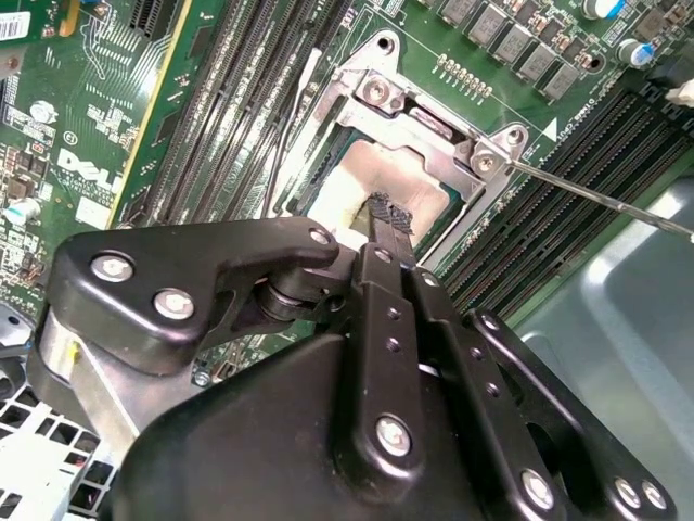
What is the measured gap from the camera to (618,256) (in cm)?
17.3

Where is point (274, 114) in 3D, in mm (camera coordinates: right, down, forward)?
(-25, -50, 150)

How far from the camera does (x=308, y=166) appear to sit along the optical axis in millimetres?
158

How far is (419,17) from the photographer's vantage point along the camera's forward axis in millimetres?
134

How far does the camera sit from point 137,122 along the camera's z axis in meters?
0.15

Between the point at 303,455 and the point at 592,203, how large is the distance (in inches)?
5.99

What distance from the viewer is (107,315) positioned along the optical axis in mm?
64

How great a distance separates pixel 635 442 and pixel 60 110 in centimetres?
22.4

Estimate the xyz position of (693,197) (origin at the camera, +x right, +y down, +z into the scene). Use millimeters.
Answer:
(129, -23, 157)

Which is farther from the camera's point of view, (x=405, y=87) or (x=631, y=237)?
(x=631, y=237)

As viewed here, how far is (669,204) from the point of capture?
16.2 cm

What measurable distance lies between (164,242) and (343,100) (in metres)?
0.09

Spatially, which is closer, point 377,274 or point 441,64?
point 377,274

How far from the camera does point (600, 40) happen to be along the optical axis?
13.6 cm

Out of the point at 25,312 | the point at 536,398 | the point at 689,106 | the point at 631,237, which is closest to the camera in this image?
the point at 536,398

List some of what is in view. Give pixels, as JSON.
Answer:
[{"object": "thin wire lever", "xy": [607, 200]}]

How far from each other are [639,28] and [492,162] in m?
0.06

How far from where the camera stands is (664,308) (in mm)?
146
